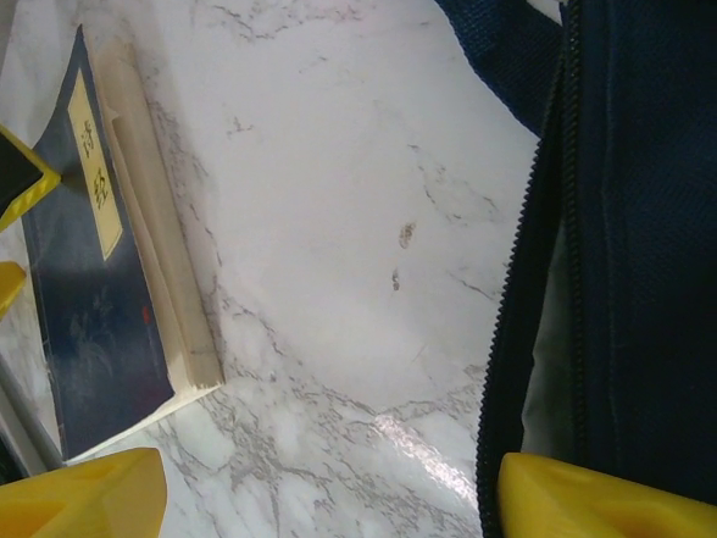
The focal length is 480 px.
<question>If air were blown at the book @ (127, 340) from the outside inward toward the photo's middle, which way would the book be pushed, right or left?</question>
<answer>right</answer>
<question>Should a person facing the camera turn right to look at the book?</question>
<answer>yes</answer>
